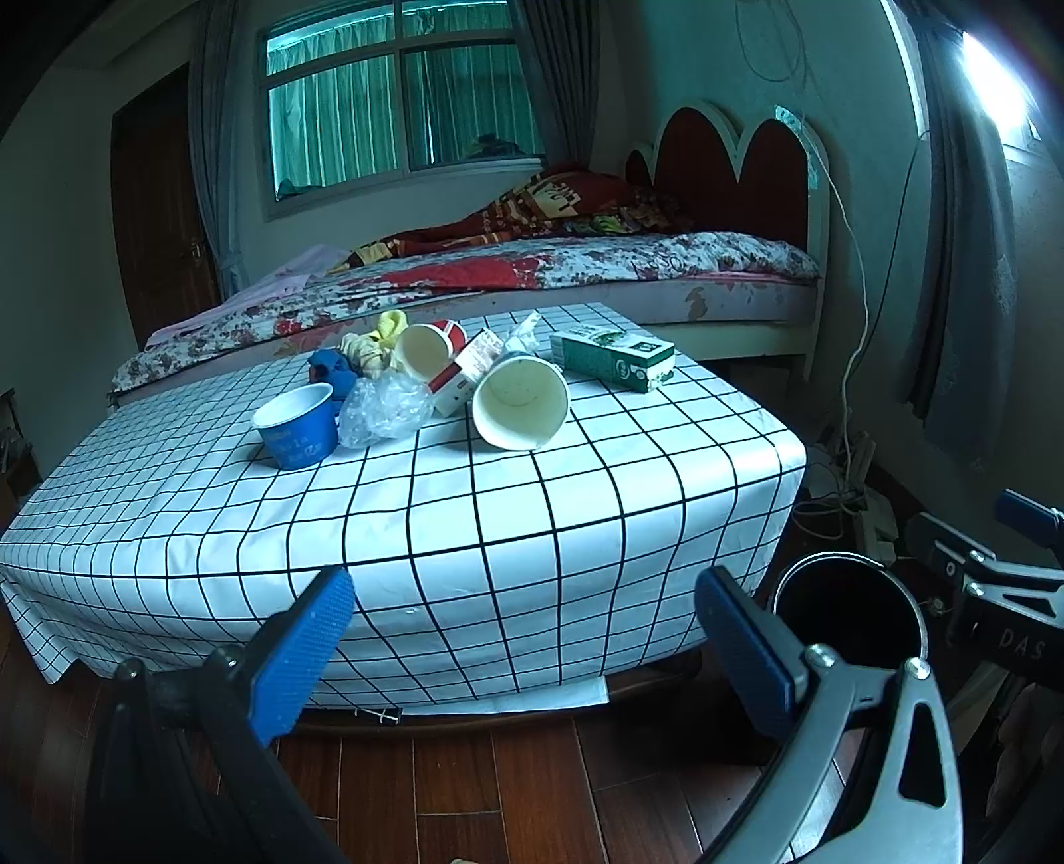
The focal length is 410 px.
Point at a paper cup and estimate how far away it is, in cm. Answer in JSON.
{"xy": [523, 400], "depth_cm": 30.1}
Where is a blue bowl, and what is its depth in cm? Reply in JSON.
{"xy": [297, 427], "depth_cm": 30.2}
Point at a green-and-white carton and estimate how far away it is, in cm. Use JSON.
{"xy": [633, 361], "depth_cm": 35.7}
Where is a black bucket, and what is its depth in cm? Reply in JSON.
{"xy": [840, 601], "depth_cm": 40.3}
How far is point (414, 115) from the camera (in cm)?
155.9
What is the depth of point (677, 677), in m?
0.45
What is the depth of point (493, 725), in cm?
42.7
